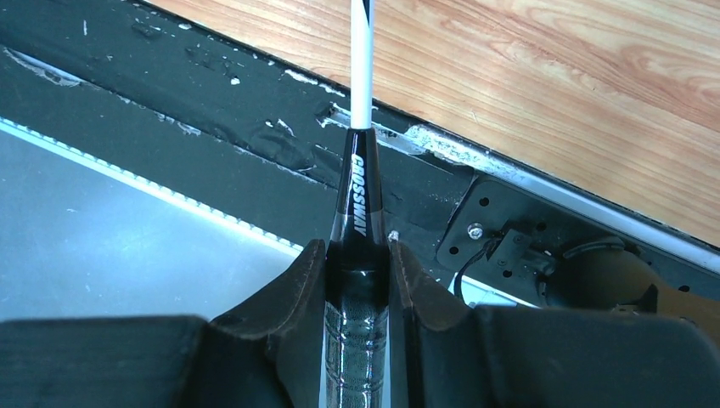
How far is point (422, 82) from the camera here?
0.22 metres

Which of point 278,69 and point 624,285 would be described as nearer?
point 624,285

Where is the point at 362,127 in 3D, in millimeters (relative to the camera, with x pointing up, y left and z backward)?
(24, -2, -119)

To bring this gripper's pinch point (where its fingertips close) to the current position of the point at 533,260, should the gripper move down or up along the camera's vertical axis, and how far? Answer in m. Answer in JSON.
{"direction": "down", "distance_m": 0.021}

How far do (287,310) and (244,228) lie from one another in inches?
8.44

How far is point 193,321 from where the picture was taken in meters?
0.03

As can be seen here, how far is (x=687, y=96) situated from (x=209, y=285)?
0.35 m

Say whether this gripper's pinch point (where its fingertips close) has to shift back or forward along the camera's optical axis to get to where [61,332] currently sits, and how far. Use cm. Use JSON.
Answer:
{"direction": "back", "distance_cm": 11.6}

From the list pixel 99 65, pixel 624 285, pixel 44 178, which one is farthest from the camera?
pixel 44 178

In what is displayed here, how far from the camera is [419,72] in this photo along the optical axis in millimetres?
215

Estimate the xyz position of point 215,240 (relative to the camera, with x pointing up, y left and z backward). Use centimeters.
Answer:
(-3.1, 11.2, -28.8)

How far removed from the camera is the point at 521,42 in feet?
0.66

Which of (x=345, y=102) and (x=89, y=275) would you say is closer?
(x=345, y=102)

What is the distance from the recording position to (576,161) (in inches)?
8.71

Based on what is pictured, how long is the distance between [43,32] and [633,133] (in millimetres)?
378

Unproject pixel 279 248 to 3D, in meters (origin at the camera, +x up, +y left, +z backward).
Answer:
(-0.036, 0.059, -0.281)

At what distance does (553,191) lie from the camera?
23.1 cm

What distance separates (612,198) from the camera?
0.744ft

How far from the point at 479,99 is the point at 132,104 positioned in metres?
0.23

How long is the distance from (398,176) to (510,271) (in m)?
0.10

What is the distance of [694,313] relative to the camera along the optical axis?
146mm

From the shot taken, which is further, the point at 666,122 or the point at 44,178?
the point at 44,178

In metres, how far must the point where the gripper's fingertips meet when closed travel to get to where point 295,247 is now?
0.14

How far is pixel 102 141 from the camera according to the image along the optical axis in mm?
267

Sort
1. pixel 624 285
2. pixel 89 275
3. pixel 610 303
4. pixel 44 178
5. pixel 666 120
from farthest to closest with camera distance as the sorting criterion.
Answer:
pixel 89 275 → pixel 44 178 → pixel 666 120 → pixel 624 285 → pixel 610 303

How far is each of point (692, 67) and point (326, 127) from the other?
0.669ft

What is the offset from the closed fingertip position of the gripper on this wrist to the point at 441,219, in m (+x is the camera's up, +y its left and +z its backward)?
(0.006, -0.064, -0.101)
